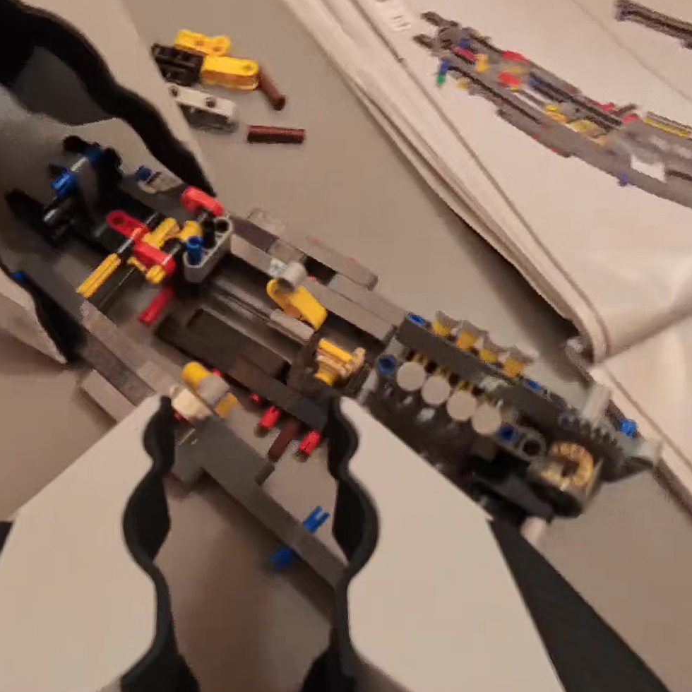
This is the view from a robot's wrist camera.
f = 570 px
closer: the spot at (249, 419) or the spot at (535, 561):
The spot at (535, 561).
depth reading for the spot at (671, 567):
19.6 cm.
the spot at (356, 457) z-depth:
10.8 cm.
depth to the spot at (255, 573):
16.9 cm.
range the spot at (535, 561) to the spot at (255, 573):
10.9 cm.
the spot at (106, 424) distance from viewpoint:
18.5 cm.
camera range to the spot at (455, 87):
27.7 cm.
